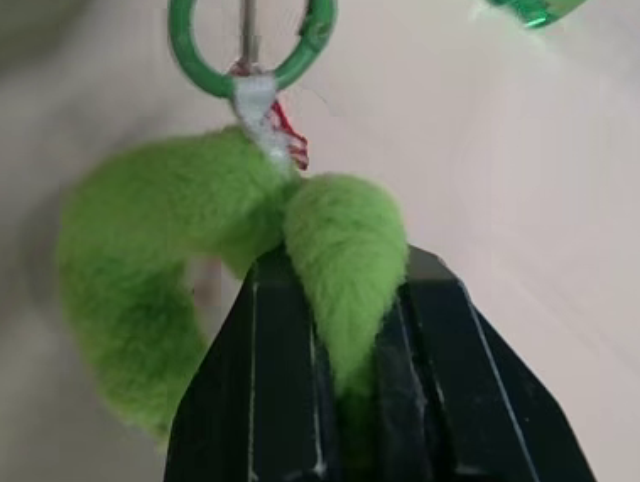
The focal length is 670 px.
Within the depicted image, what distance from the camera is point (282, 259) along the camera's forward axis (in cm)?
8.2

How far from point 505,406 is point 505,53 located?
0.257m

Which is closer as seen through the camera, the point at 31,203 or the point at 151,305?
the point at 151,305

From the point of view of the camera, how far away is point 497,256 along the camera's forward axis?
20.5 cm

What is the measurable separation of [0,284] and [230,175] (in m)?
0.057

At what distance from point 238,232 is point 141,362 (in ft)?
0.076

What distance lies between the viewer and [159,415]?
0.309 feet

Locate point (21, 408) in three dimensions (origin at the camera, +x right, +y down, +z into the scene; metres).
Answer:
(-0.051, 0.029, 0.112)

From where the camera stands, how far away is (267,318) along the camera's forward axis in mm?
69

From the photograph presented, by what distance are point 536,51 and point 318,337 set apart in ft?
0.917

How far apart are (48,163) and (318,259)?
3.34 inches

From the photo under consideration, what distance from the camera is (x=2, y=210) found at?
125 millimetres

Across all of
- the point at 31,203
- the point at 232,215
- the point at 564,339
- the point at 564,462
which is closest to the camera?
the point at 564,462

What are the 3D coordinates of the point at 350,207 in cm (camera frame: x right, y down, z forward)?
(0.4, -0.4, 8.2)

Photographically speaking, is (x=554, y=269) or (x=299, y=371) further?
(x=554, y=269)

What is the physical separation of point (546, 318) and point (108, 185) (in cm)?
15.1

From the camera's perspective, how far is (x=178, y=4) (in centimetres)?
9.1

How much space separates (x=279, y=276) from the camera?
0.253 ft

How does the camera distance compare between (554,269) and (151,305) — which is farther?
(554,269)

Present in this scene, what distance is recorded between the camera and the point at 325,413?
0.201 ft

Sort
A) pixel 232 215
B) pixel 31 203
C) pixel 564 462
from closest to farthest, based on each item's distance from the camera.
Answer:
pixel 564 462 < pixel 232 215 < pixel 31 203

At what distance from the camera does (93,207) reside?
0.305 feet

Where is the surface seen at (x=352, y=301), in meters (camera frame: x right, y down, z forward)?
(0.003, 0.006, 0.070)
